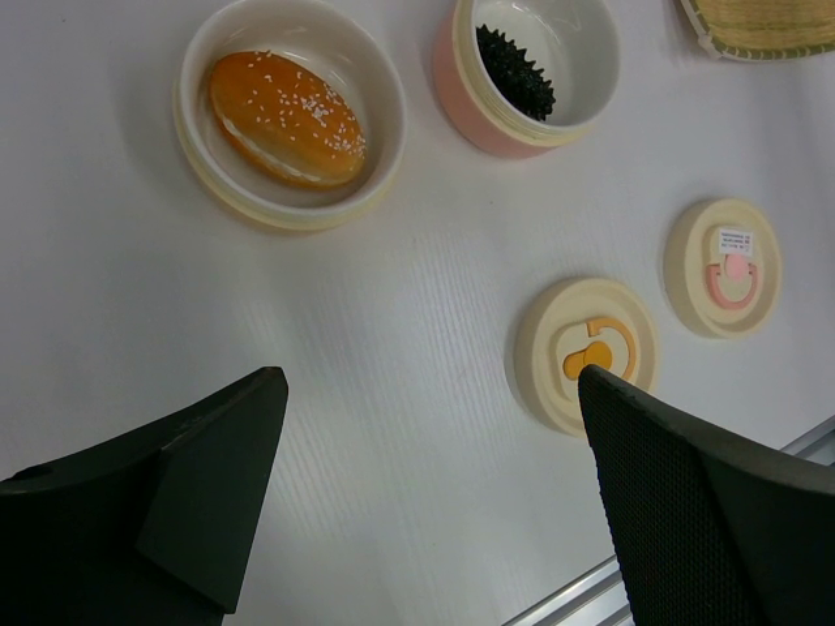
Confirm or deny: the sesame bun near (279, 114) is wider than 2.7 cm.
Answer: yes
